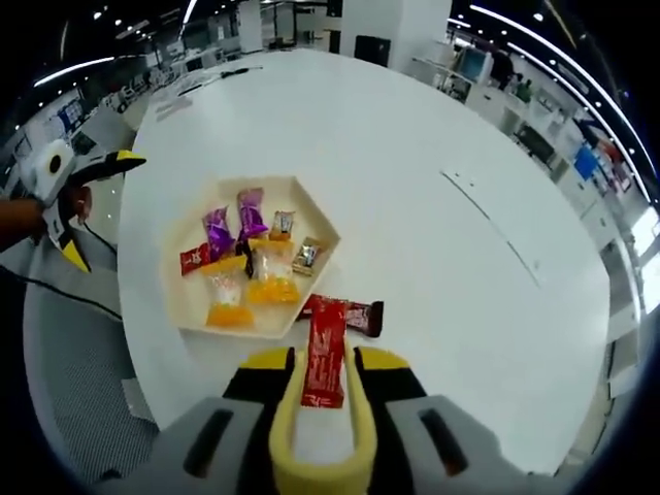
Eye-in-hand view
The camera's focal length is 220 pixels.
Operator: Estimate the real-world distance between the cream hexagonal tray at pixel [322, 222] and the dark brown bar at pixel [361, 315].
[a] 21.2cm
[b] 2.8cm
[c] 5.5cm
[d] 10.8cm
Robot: d
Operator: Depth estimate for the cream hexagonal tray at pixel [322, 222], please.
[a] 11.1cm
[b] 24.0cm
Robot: b
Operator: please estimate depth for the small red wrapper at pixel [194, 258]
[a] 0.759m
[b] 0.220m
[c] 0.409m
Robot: b
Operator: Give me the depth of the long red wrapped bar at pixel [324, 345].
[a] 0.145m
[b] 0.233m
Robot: a
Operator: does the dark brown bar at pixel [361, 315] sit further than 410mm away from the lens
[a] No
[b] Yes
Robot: a
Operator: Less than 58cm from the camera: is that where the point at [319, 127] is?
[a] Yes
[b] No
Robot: a
